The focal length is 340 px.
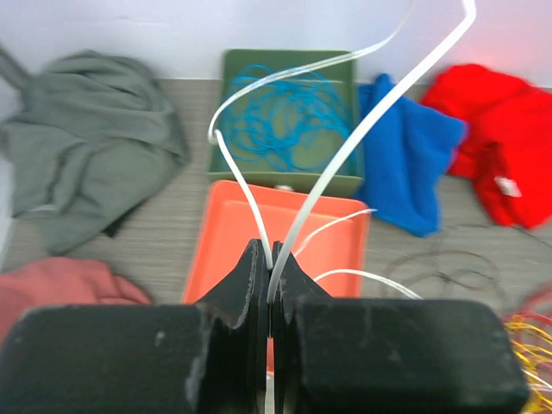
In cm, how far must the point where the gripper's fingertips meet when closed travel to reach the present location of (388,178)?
29.3

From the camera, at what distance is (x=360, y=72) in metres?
0.49

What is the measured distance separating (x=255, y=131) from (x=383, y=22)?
0.21 metres

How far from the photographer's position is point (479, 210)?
0.44 metres

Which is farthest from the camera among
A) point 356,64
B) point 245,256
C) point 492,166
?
point 356,64

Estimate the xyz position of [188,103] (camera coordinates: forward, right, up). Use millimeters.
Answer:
(508, -133, 158)

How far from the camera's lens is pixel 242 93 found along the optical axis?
19.38 inches

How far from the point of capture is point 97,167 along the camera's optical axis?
0.43m

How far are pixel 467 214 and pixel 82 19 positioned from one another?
0.56 metres

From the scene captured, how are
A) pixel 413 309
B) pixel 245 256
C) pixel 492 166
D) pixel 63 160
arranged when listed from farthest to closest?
pixel 63 160 > pixel 492 166 > pixel 245 256 > pixel 413 309

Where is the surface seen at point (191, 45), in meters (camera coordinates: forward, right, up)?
(0.464, -0.117, 0.225)

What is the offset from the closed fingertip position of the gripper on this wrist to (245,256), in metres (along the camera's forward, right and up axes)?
(-0.028, -0.008, 0.001)

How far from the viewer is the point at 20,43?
0.47 meters

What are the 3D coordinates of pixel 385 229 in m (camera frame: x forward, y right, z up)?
(0.433, 0.138, -0.027)

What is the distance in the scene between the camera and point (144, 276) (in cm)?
42.2

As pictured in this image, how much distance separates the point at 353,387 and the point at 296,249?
39.7 cm

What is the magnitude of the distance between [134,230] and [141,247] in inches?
1.01

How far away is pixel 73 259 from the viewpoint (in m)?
0.40

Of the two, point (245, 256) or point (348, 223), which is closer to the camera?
point (245, 256)

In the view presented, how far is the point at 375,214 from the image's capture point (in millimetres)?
403

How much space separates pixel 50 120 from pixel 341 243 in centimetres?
41.1

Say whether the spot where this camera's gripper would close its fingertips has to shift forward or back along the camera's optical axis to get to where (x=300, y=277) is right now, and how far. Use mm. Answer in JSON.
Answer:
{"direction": "back", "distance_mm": 49}

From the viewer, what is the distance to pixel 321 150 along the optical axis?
0.47 metres

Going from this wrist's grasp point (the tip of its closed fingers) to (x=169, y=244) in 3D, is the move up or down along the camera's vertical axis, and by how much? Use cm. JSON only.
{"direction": "down", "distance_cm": 2.8}

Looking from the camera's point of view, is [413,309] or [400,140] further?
[400,140]

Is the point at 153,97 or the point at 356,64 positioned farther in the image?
the point at 356,64

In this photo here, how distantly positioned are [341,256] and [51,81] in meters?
0.45
